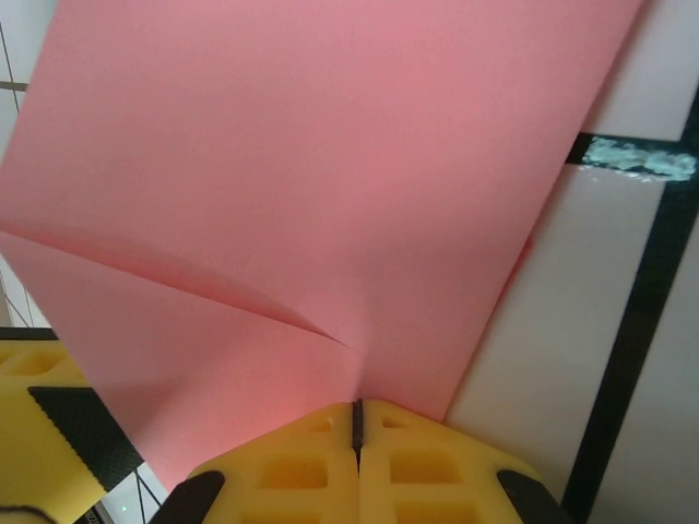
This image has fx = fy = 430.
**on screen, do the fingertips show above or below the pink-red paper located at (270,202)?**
below

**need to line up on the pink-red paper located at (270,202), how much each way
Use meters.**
0.017 m left, 0.046 m up

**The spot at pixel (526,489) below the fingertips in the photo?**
yes

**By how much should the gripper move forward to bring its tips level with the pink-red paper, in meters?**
0.013 m

